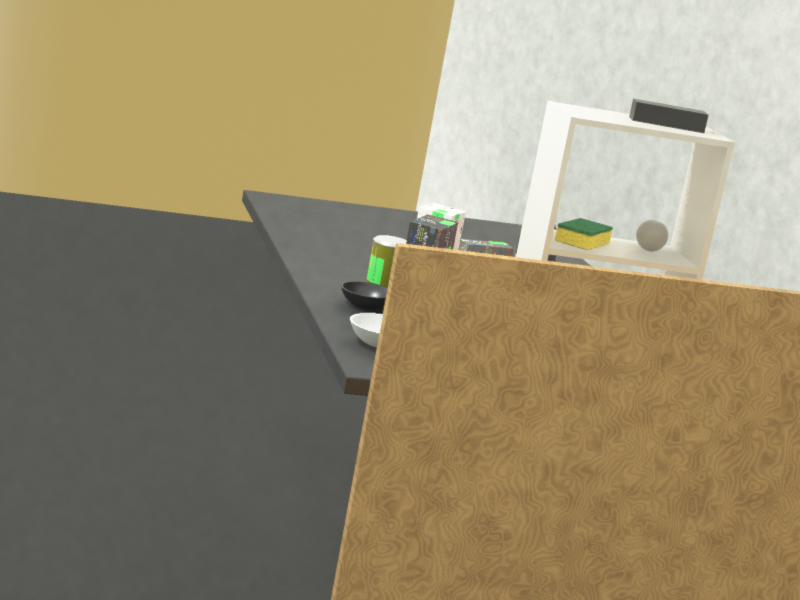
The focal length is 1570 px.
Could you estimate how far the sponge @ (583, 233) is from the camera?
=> The sponge @ (583, 233) sits 2.69 m from the camera.
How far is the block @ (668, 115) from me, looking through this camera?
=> Measured from the camera, the block @ (668, 115) is 2.68 m away.
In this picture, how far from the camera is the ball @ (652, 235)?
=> Relative to the camera, the ball @ (652, 235) sits at a depth of 2.74 m.
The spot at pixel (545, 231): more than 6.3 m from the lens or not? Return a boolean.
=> False
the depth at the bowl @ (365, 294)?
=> The distance between the lens and the bowl @ (365, 294) is 3.02 m.
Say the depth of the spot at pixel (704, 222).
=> From the viewpoint of this photo, the spot at pixel (704, 222) is 2.71 m away.
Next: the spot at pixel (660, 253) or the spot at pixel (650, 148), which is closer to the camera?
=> Checking the spot at pixel (660, 253) against the spot at pixel (650, 148), the one with less depth is the spot at pixel (660, 253).
